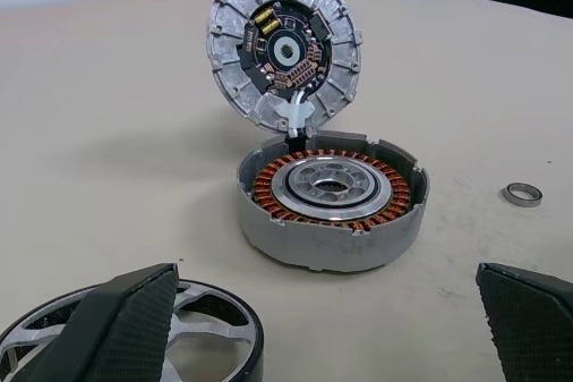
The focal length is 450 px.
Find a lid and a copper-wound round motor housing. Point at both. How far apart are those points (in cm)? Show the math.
Lid: at (284, 37), depth: about 24.4 cm
Copper-wound round motor housing: at (338, 204), depth: about 20.5 cm
Offset across the image: about 9.8 cm
Depth offset = 24.4 - 20.5 = 3.9 cm
Distance = sqrt(offset across the image^2 + depth offset^2) = sqrt(9.8^2 + 3.9^2) = 10.5 cm
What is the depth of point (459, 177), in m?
0.268
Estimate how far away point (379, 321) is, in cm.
18.0
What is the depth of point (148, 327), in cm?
8.4
